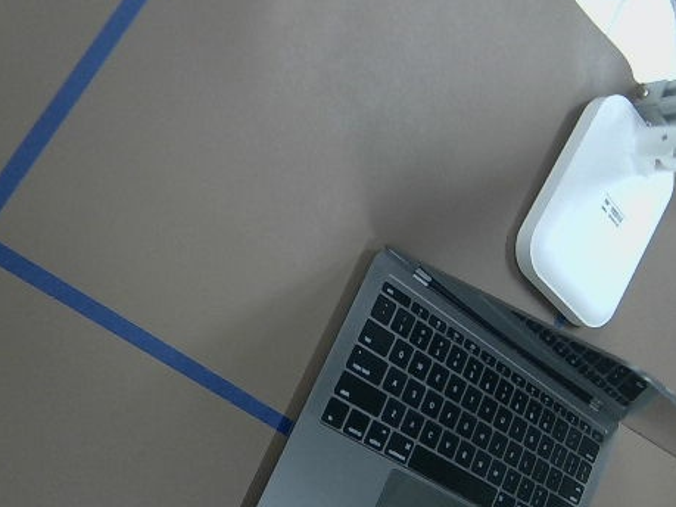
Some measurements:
I want to know how far the spot at <58, 352> is from the spot at <436, 148>. Answer in m.
0.285
What's the depth of the spot at <198, 65> in this frame in m?
0.384
Out of the spot at <58, 352> and the spot at <436, 148>, which is closer in?
spot at <58, 352>
Report the depth value at the spot at <523, 230>. Answer in m.
0.534
What's the distance to the spot at <606, 291> from the camera position in m?
0.571
